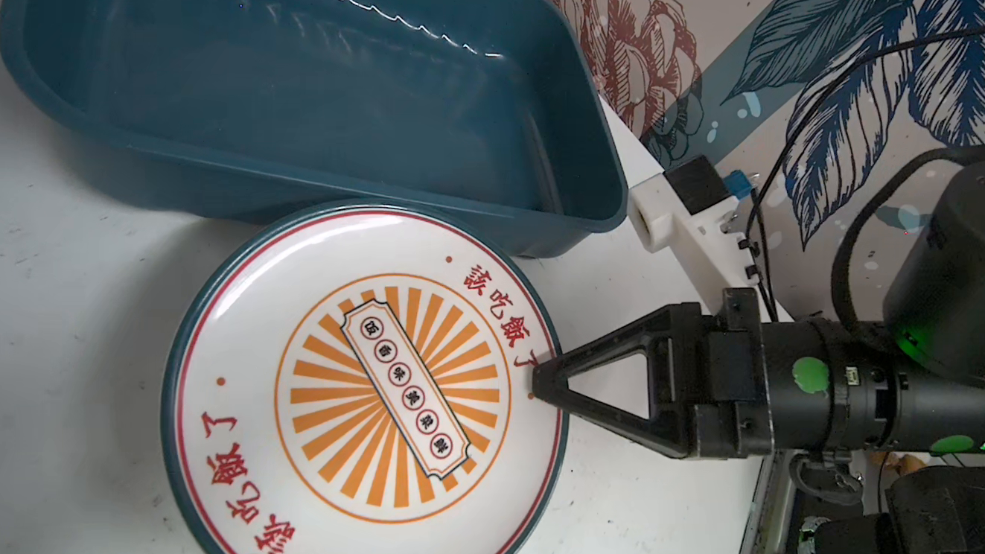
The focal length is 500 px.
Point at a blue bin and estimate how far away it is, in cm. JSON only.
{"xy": [273, 53], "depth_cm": 34.8}
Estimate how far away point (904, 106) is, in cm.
48.2
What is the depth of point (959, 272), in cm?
17.0
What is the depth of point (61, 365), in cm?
22.0
